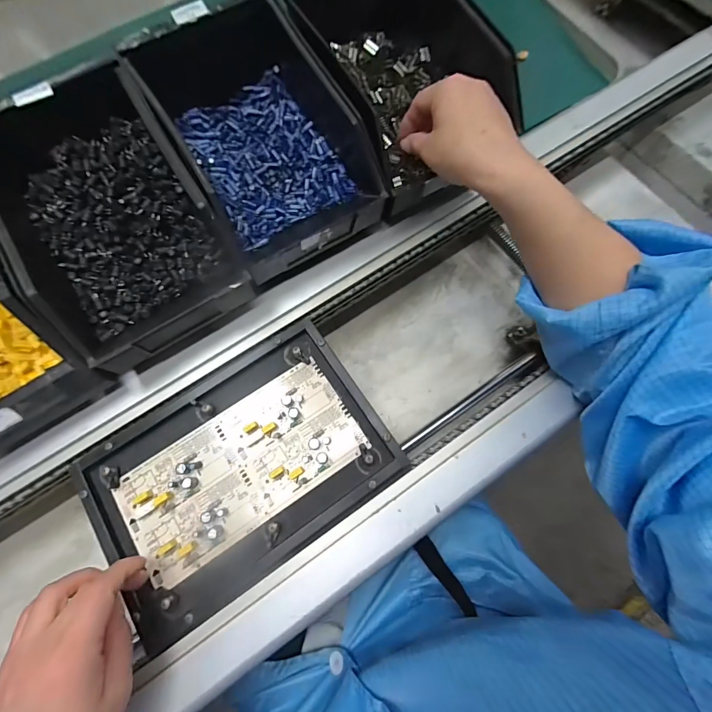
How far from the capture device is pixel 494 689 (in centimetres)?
23.6

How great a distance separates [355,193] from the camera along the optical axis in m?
0.362

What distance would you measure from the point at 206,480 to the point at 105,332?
158mm

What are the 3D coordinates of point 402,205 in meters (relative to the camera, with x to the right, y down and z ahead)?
(0.045, -0.151, 0.365)

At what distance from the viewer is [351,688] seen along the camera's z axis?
30.9 cm

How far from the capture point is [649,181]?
639 millimetres

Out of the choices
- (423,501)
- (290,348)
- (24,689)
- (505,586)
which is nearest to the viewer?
(24,689)

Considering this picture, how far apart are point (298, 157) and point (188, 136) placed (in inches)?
4.80

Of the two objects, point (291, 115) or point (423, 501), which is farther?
point (291, 115)

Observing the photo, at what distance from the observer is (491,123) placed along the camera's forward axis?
282 millimetres

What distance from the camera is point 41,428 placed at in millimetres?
310

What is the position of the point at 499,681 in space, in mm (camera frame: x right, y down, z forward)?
(87, 200, 238)

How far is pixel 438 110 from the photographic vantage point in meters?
0.295

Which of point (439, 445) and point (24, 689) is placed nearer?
point (24, 689)

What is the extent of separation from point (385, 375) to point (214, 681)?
32.9 cm

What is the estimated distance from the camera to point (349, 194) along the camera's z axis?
36.3 centimetres

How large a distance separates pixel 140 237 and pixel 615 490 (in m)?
0.471

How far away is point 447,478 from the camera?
330 millimetres

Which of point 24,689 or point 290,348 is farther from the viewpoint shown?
point 290,348

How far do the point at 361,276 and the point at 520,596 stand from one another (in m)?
0.411

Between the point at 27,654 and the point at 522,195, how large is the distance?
455 millimetres

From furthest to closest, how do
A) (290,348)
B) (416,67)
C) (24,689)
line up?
(416,67) > (290,348) > (24,689)

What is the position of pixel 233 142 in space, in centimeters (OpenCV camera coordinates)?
(-13.5, -23.5, 38.7)
